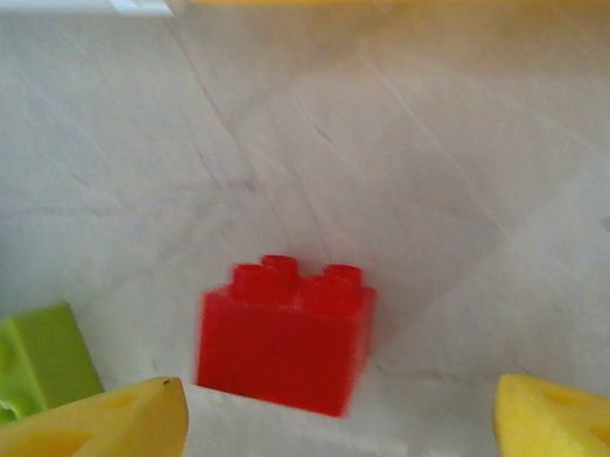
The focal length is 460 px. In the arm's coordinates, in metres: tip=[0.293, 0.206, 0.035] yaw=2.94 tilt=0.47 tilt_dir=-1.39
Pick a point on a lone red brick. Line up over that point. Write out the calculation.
Lone red brick: pixel (286, 331)
Going straight down, the gripper lands at: (338, 400)
Offset right in the picture ≈ -0.009 m
Offset up in the picture ≈ 0.015 m
Picture right, in the arm's axes = (cos(yaw), sin(yaw)) = (cos(2.94), sin(2.94)) = (-0.980, 0.200)
Picture up, in the arm's axes = (-sin(yaw), cos(yaw)) = (-0.200, -0.980)
Move = offset right · picture right + offset up · picture up = -0.009 · (-0.980, 0.200) + 0.015 · (-0.200, -0.980) = (0.006, -0.017) m
New position = tip + move = (0.293, 0.206) + (0.006, -0.017) = (0.299, 0.189) m
Length of the move = √(0.006² + (-0.017)²) = 0.018 m
Lined up to begin with (within 0.02 m)? 0.018 < 0.02, so yes
